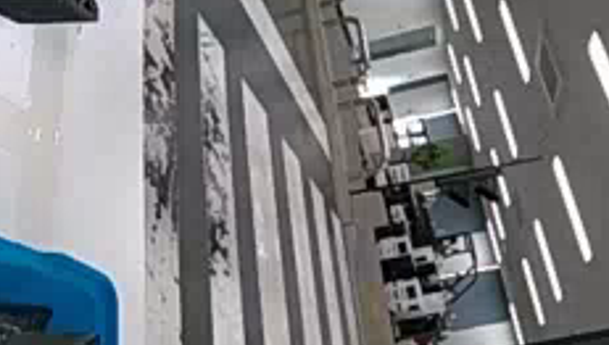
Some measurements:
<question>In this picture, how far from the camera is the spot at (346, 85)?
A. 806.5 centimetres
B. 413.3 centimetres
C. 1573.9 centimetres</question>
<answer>A. 806.5 centimetres</answer>
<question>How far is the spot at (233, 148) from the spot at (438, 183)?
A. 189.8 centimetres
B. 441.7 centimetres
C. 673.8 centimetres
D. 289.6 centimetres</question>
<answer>B. 441.7 centimetres</answer>
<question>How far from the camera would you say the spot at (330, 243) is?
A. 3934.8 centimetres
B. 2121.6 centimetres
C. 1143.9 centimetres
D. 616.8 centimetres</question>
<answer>D. 616.8 centimetres</answer>
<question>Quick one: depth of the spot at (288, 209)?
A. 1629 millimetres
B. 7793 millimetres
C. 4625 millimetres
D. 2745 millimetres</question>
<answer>C. 4625 millimetres</answer>
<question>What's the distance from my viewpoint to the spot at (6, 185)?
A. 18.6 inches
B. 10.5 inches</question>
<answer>A. 18.6 inches</answer>
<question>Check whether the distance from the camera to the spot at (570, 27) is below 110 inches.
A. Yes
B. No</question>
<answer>B. No</answer>
